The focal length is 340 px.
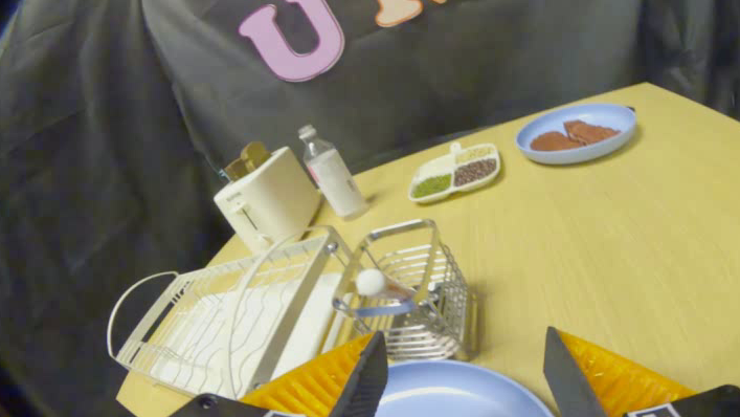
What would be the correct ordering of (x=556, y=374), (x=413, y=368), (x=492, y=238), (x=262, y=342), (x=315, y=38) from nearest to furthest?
(x=556, y=374), (x=413, y=368), (x=492, y=238), (x=262, y=342), (x=315, y=38)

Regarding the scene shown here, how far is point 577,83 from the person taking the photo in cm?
63.2

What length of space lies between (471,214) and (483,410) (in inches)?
11.87

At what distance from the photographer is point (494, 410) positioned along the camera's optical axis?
0.624 ft

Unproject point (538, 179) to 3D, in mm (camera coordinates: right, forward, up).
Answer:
(231, 432, 47)

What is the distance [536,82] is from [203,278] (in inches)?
33.27

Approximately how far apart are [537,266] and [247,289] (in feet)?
1.575

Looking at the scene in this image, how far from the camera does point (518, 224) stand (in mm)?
371

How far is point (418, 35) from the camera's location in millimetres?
721

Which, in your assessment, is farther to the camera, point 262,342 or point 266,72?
point 266,72

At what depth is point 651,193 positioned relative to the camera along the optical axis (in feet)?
0.934

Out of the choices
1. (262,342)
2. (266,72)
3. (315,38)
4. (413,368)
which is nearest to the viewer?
(413,368)

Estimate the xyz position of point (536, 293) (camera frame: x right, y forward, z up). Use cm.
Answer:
(14.4, 27.1, -9.0)

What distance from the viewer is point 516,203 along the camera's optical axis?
16.13 inches

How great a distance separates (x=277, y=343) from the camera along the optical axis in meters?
0.257

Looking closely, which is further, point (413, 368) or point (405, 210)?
point (405, 210)

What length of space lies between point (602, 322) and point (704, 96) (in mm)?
784

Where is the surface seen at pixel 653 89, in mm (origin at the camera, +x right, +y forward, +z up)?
(574, 497, 300)

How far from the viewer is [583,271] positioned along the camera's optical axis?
259 millimetres

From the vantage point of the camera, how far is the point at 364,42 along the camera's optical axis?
774mm

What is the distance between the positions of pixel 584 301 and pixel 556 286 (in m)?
0.035

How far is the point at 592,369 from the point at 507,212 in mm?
338

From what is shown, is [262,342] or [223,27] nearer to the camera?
[262,342]
